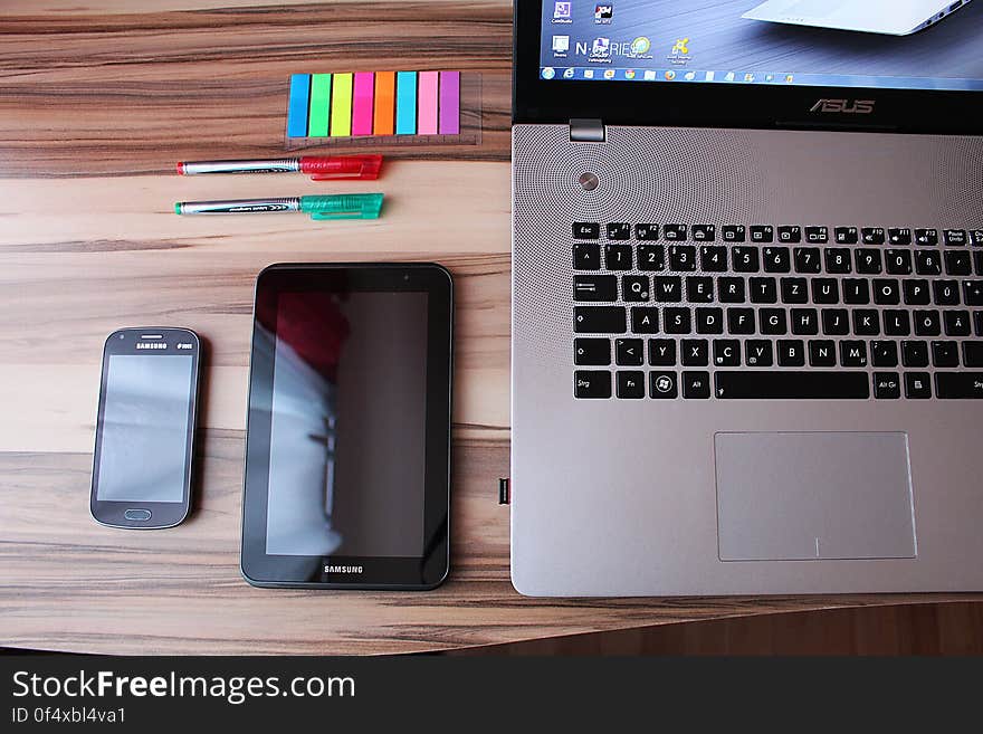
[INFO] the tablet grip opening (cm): 12.0
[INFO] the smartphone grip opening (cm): 5.9
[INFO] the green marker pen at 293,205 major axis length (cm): 13.4
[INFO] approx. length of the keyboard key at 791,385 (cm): 9.0
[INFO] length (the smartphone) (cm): 12.1
